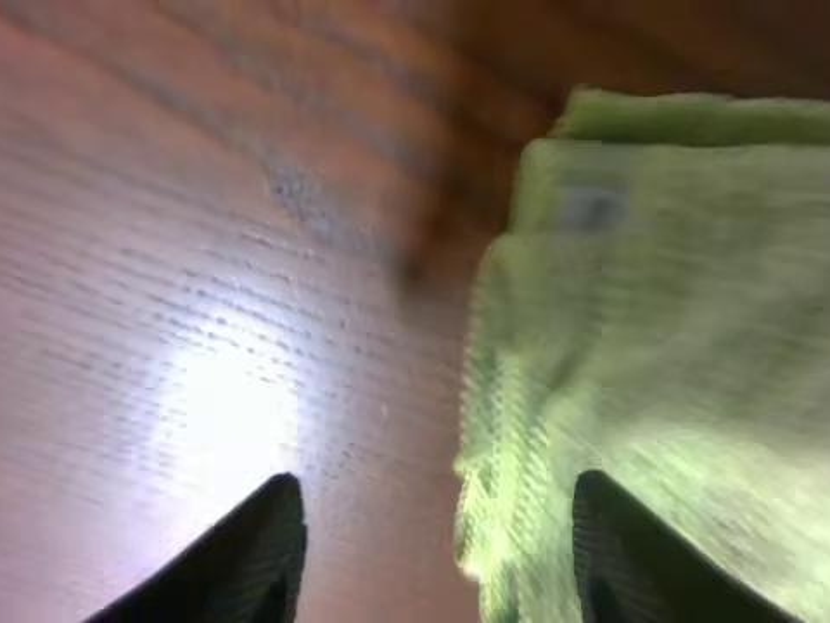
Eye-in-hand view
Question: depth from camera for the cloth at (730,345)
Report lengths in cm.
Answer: Looks like 11.5 centimetres.

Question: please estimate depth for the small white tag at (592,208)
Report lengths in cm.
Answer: 11.3 centimetres, roughly.

